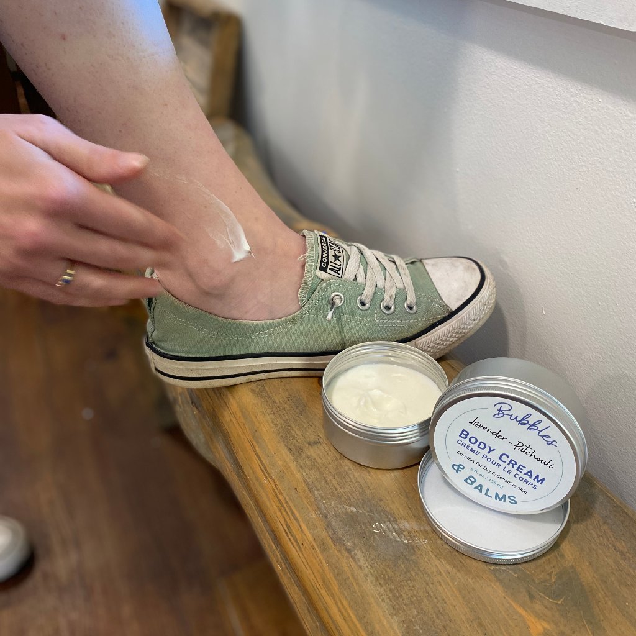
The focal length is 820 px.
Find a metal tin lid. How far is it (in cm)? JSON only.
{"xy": [509, 437], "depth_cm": 48.6}
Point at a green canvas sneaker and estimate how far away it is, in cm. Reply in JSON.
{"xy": [323, 317], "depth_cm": 58.2}
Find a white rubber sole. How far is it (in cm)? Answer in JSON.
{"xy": [318, 362], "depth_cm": 59.5}
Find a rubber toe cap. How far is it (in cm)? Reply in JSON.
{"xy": [454, 279], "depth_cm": 60.3}
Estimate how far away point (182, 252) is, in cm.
53.7
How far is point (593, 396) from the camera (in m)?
0.582
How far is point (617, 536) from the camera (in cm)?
52.2
